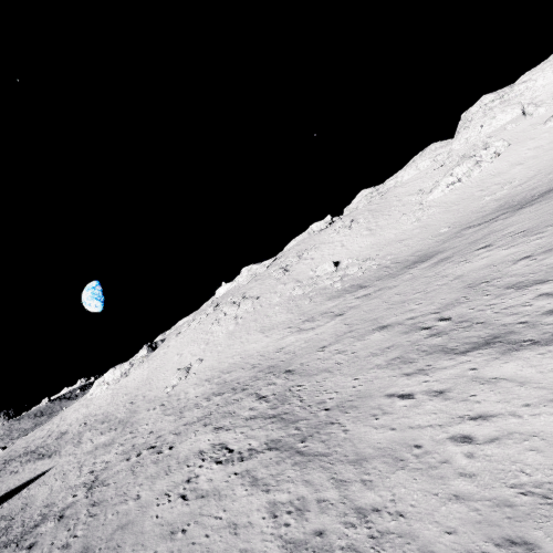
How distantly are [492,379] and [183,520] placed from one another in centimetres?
1247

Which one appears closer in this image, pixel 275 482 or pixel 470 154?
pixel 275 482

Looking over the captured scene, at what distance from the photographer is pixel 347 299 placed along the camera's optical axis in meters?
33.8

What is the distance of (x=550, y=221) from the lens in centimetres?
2308

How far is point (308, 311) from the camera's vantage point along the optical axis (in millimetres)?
37080

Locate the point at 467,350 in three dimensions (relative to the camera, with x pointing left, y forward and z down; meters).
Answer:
(-7.85, 15.19, 3.07)

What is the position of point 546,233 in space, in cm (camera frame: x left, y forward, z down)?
(-1555, 2154, -243)

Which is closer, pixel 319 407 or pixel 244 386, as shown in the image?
pixel 319 407

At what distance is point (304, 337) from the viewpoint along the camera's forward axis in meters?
29.3

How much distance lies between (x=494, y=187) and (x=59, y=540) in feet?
163

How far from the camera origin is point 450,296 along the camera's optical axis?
20.9 m

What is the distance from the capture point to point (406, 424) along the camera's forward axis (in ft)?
41.8

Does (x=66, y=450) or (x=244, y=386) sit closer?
(x=244, y=386)

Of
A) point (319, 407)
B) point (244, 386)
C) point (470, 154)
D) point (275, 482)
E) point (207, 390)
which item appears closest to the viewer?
point (275, 482)

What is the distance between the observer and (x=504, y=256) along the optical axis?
2206 cm

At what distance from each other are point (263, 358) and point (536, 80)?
2486 inches

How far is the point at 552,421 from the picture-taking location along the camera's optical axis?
9.98 metres

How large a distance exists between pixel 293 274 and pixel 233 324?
11006 mm

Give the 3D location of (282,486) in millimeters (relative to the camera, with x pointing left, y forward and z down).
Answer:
(-185, 12628, 7497)

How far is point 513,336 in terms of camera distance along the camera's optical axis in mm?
14430

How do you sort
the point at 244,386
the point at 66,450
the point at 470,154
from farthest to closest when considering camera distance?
the point at 470,154
the point at 66,450
the point at 244,386

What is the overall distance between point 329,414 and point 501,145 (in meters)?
48.2

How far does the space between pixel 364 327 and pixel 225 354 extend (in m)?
19.6
